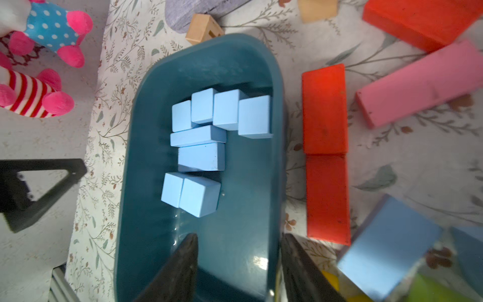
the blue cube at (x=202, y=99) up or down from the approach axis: Up
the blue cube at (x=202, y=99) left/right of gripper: Left
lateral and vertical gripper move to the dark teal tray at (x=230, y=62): Left: 0.4 in; up: 3.3 in
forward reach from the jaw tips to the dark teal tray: 4.0 in
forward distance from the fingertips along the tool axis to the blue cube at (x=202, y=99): 4.4 in
